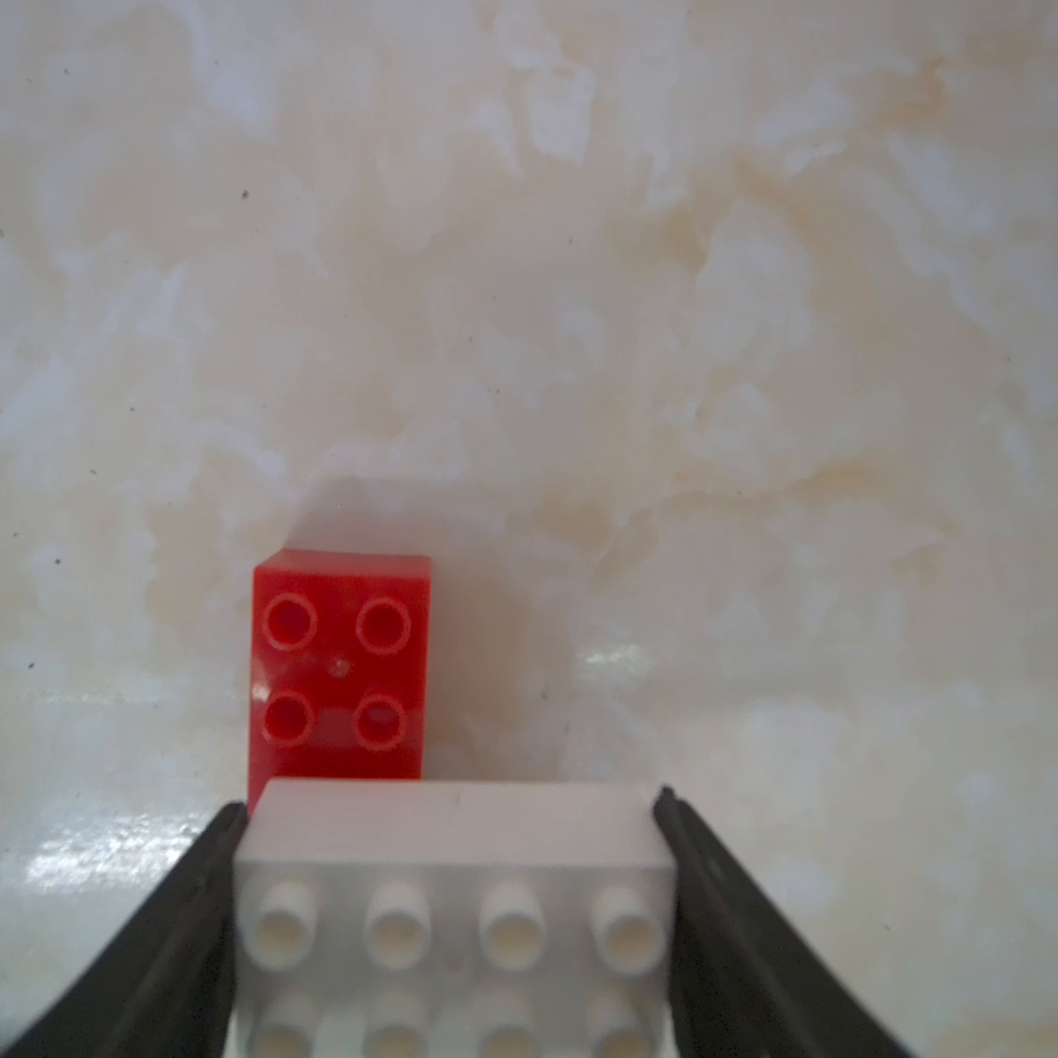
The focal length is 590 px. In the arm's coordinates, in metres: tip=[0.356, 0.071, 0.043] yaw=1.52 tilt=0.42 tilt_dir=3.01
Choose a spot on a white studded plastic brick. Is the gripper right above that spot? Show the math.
White studded plastic brick: pixel (456, 916)
Where the gripper would land: (456, 850)
Offset right in the image ≈ -0.001 m
Offset up in the image ≈ 0.002 m
Image right, in the arm's axes = (cos(yaw), sin(yaw)) = (cos(1.52), sin(1.52)) = (0.051, 0.999)
Image up, in the arm's axes = (-sin(yaw), cos(yaw)) = (-0.999, 0.051)
Move = offset right × image right + offset up × image up = -0.001 × (0.051, 0.999) + 0.002 × (-0.999, 0.051) = (-0.002, -0.001) m
Goal = tip + move = (0.356, 0.071) + (-0.002, -0.001) = (0.354, 0.070) m
Distance to move = √((-0.002)² + (-0.001)²) = 0.002 m
Lined up (within 0.02 m)? 0.002 < 0.02, so yes
